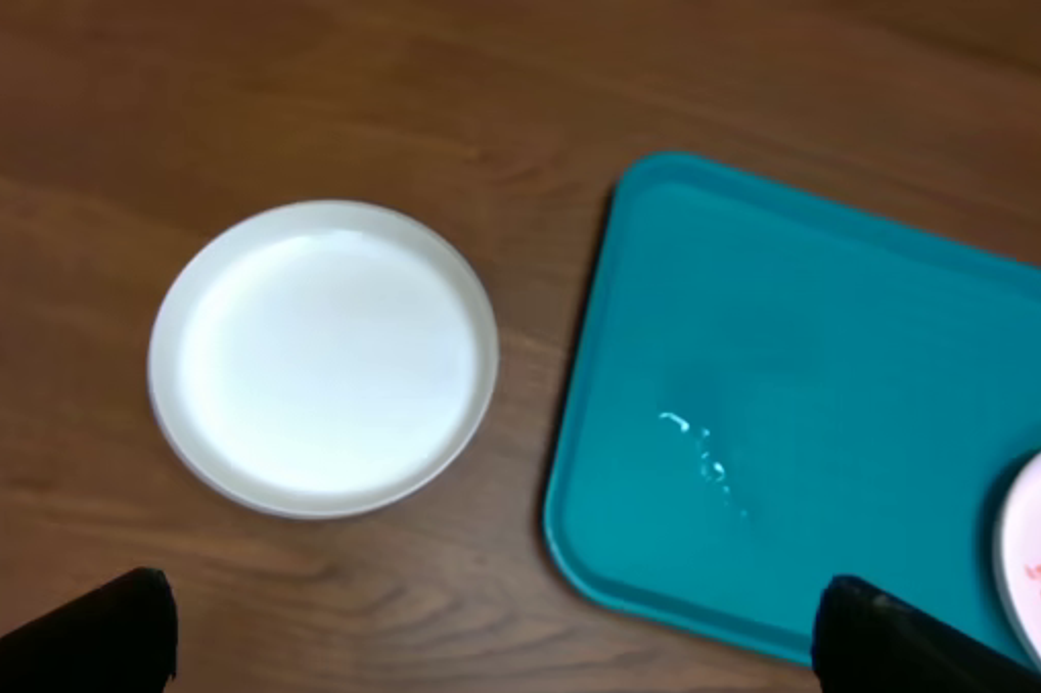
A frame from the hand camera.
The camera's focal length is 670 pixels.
Not the length, the width: how wide is the round white plate seen at x=322, y=360? Roughly is fine. 0.19 m
What is the distance between the camera and the round white plate seen at x=322, y=360? Roughly is fine. 0.38 m
